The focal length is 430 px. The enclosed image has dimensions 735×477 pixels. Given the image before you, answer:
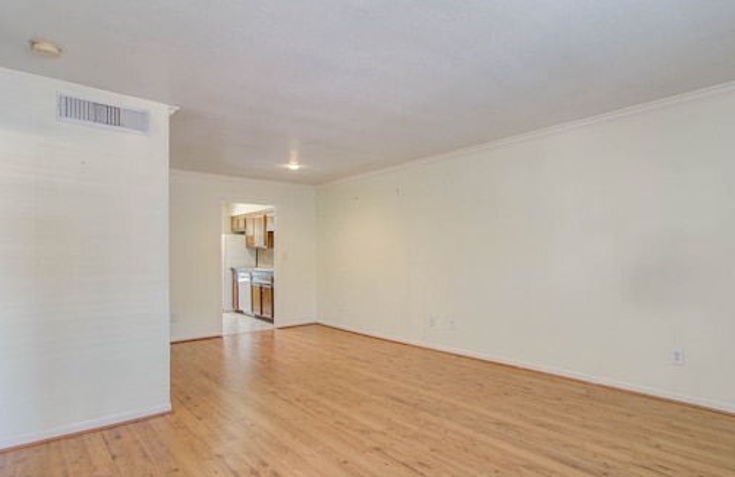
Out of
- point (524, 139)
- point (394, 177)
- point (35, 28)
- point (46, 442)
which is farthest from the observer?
point (394, 177)

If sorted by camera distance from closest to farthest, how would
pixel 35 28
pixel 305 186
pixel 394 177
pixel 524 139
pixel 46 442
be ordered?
1. pixel 35 28
2. pixel 46 442
3. pixel 524 139
4. pixel 394 177
5. pixel 305 186

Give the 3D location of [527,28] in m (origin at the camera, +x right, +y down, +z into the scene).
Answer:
(0.88, -1.14, 2.31)

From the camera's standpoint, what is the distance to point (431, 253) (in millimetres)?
5518

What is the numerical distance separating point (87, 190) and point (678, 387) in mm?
4790

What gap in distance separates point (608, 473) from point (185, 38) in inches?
135

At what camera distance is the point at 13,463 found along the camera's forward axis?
2697 mm

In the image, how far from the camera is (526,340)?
14.3ft

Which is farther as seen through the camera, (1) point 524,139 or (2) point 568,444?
(1) point 524,139

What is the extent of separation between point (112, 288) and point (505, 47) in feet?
10.5

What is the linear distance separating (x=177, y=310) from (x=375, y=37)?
521cm

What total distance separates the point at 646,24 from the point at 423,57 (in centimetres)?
123

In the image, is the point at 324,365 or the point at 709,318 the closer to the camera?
the point at 709,318

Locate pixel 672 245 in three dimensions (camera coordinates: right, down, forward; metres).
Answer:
(2.49, 0.06, 3.32)

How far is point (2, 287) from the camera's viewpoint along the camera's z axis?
114 inches

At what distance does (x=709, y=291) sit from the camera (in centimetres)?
310

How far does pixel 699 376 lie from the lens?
3.14 metres

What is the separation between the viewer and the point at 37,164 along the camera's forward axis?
3.05 m

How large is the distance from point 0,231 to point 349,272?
455cm

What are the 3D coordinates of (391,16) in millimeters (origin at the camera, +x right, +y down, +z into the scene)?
(131, -1132, 2226)

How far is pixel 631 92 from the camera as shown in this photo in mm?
3216

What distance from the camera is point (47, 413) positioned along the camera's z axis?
3.00m

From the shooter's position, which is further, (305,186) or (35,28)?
(305,186)
